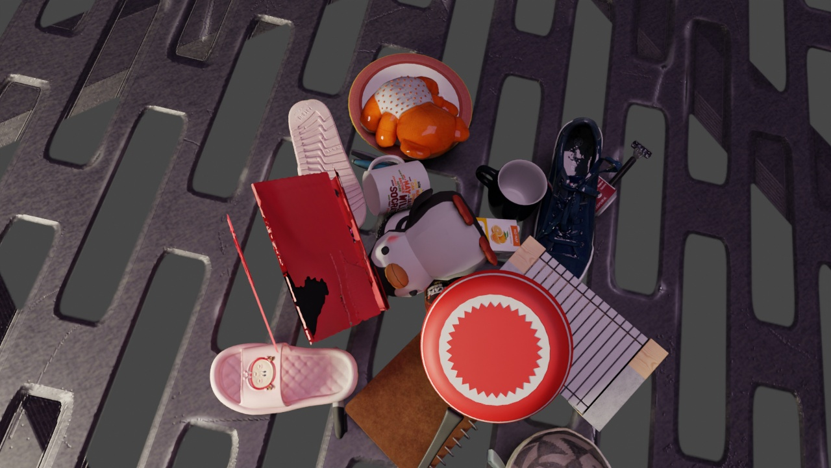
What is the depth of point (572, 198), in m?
0.911
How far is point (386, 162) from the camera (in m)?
1.029
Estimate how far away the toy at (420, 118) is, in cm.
103.9
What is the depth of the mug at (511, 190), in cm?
102.6
